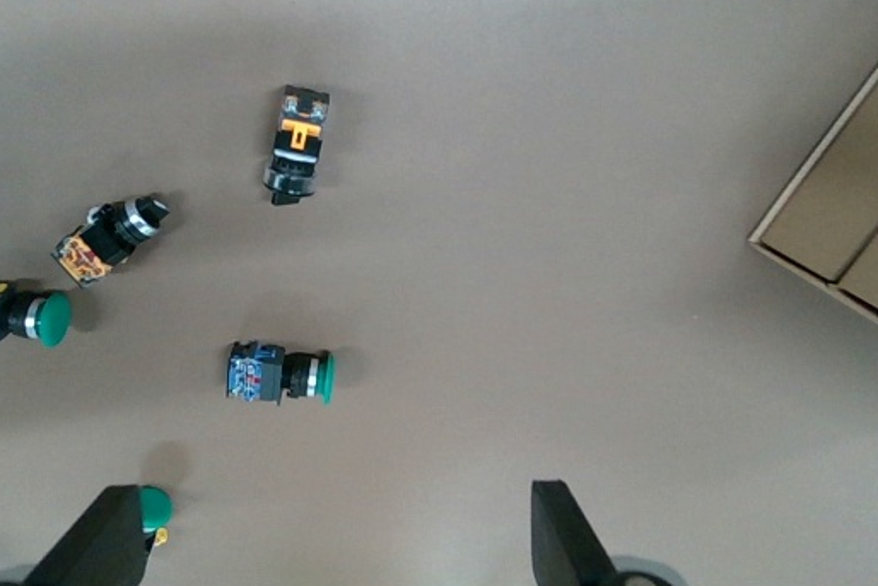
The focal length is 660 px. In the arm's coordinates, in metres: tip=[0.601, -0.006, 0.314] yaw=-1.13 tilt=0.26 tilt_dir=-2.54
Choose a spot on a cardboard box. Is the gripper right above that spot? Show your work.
Cardboard box: pixel (856, 217)
Going straight down, the gripper lands at: (340, 174)
Gap right in the image ≈ 0.332 m
Gap up in the image ≈ -0.022 m
Image right, in the arm's axes = (cos(yaw), sin(yaw)) = (cos(-1.13), sin(-1.13)) = (0.427, -0.904)
Image up, in the arm's axes = (-sin(yaw), cos(yaw)) = (0.904, 0.427)
Move = gap right × image right + gap up × image up = 0.332 × (0.427, -0.904) + (-0.022) × (0.904, 0.427) = (0.122, -0.310) m
Goal = tip + move = (0.601, -0.006) + (0.122, -0.310) = (0.723, -0.316) m
Distance to move = √(0.122² + (-0.310)²) = 0.333 m
Lined up (within 0.02 m)? 0.333 ≥ 0.02, so no
